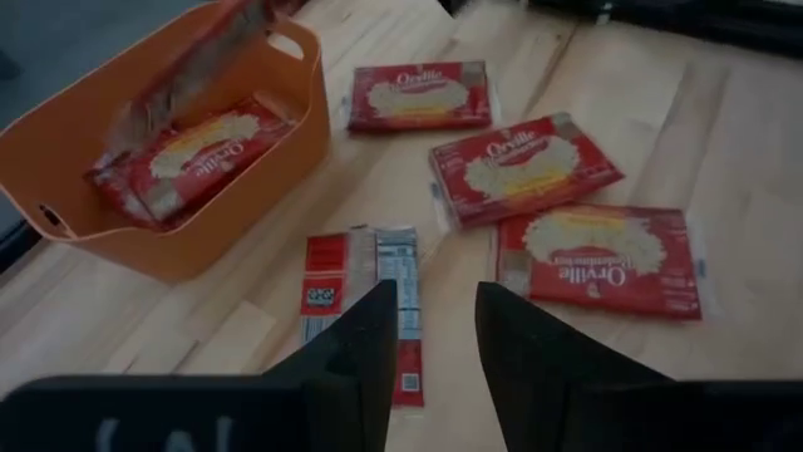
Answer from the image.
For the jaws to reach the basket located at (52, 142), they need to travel 13.2 in to the left, 0.2 in up and 10.9 in forward.
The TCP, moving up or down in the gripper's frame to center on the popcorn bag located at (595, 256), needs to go 3.5 in down.
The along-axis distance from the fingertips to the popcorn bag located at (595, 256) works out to 9.0 in.
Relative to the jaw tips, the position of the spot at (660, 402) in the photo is lower.
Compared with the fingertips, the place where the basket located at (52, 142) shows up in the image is higher.
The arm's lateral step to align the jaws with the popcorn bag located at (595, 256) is 6.1 in to the right.
